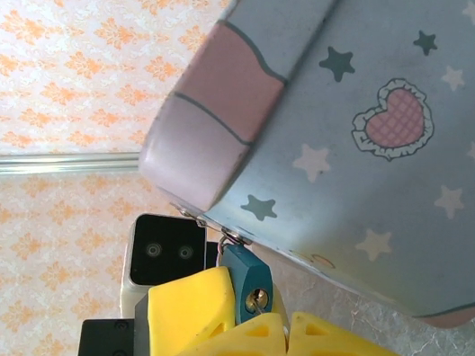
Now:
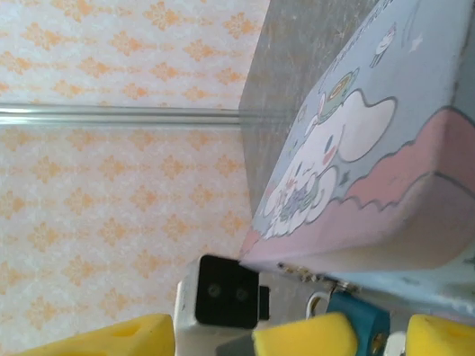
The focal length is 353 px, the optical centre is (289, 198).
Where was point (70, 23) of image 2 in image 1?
[82, 80]
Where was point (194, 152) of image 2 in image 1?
hidden
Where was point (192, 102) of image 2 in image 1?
hidden
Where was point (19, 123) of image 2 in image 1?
[39, 172]
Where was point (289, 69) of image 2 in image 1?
hidden
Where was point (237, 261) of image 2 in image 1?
moved
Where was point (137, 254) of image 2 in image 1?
hidden
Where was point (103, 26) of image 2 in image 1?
[110, 81]
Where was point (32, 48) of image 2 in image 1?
[51, 104]
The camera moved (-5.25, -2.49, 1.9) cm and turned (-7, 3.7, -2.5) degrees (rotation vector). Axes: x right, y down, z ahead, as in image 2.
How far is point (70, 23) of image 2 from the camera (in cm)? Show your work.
Match in image 1: (82, 80)
Lens distortion: small
Without the rotation = (82, 80) rotated by (7, -3.7, 2.5) degrees = (45, 13)
Parallax in x = 45 - 70 = -25 px
Pixels from centre = 45 - 289 = -244 px
Depth = (focal length × move right - pixels from centre × move ahead) / parallax = (353 × (-5.25) - (-244) × 1.9) / (-25) = (-1853.25 - (-463.6)) / (-25) = -1389.65 / (-25) = 55.6 cm
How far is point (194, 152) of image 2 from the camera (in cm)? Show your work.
Match in image 1: hidden, so can't triangulate
Estimated depth ≈ 82.6 cm
